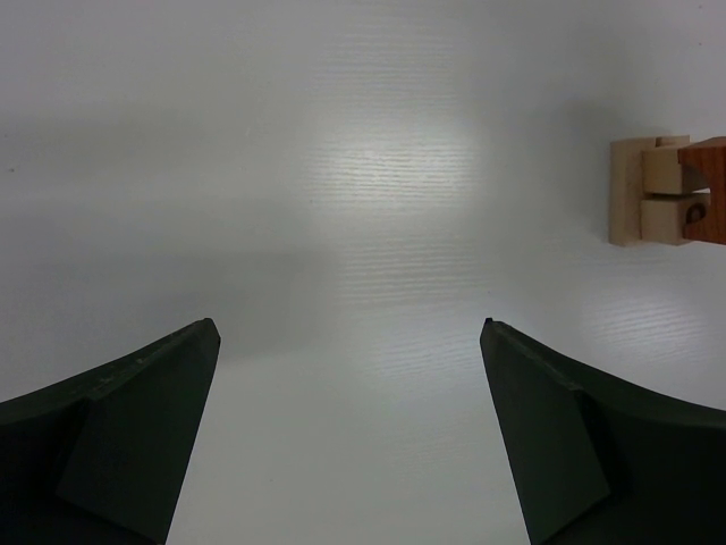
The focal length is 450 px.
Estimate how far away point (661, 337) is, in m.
0.362
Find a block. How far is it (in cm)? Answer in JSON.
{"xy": [664, 215], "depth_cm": 29.6}
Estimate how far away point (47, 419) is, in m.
0.071
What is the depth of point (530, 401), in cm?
10.4
